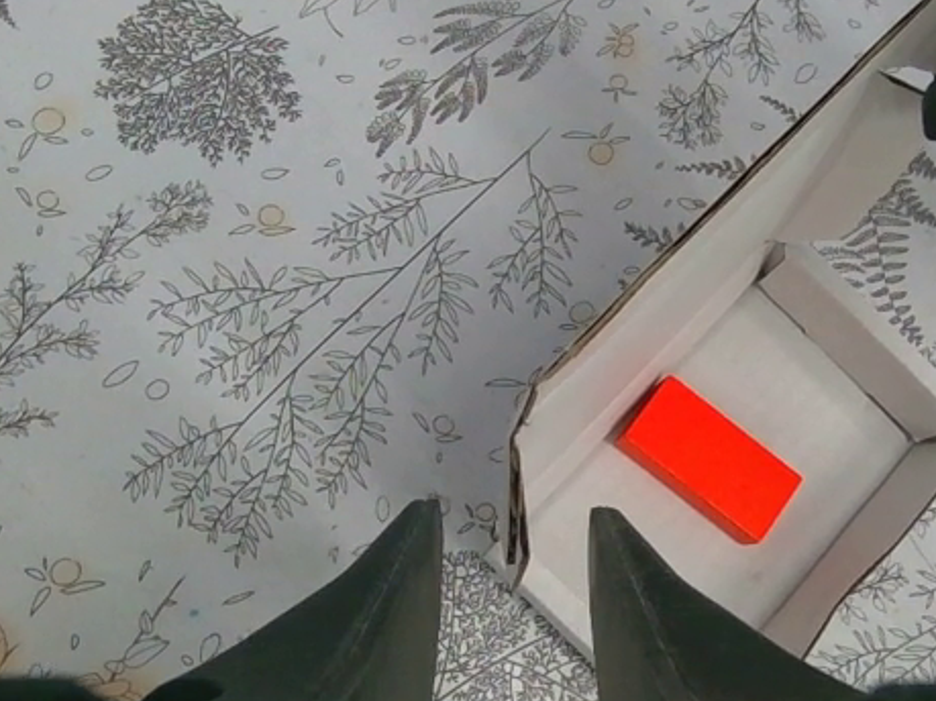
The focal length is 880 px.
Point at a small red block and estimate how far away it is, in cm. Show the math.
Location: (688, 443)
Opposite edges: (641, 408), (778, 514)
Span in pixels = √((778 - 641)² + (514 - 408)²) = 173 px
True span ≈ 5.0 cm
Distance from the camera = focal length · true span / span in pixels = 880 · 5.0 / 173 = 25.4 cm
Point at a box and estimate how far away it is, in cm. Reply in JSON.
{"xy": [741, 318], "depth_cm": 28.3}
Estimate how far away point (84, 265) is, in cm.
25.5
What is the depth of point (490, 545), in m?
0.26
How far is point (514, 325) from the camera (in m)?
0.27
